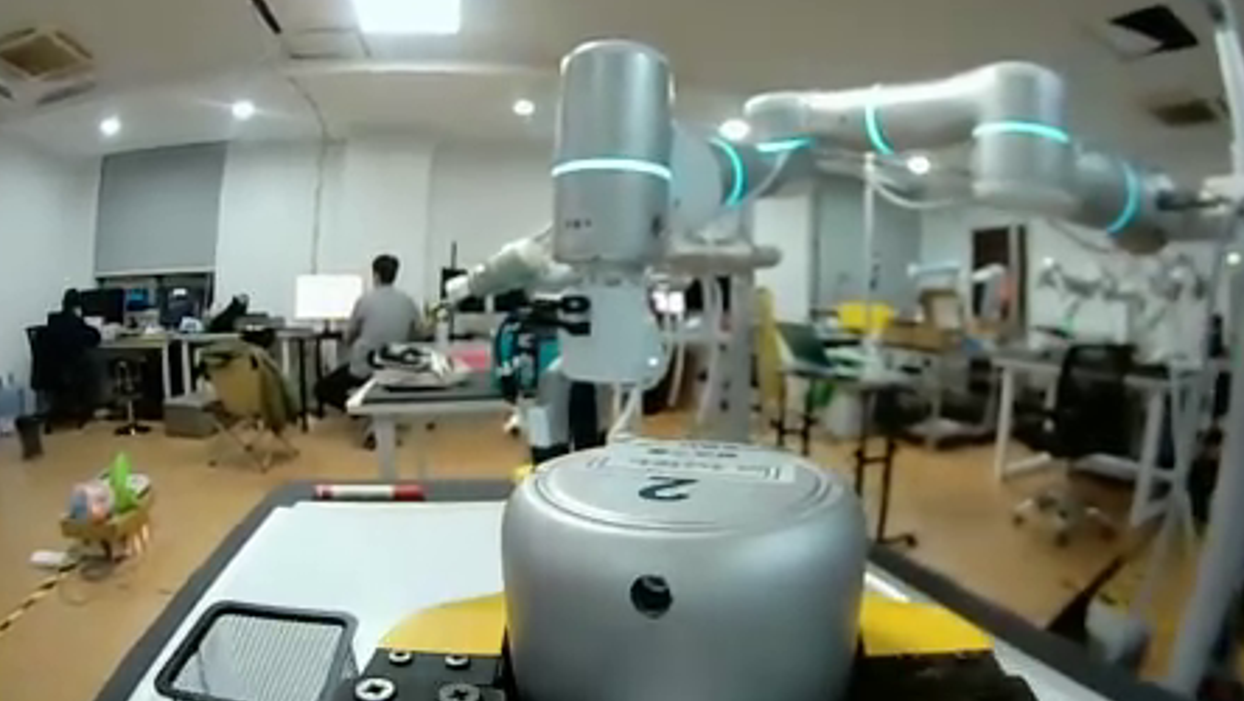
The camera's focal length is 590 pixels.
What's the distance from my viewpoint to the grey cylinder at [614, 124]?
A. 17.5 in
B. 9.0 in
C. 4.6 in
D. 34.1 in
A
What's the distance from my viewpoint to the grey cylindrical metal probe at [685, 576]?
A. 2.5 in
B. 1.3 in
A
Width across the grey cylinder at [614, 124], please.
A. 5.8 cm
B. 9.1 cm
B
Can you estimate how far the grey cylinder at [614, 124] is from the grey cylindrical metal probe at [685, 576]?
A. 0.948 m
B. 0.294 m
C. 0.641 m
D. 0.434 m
D
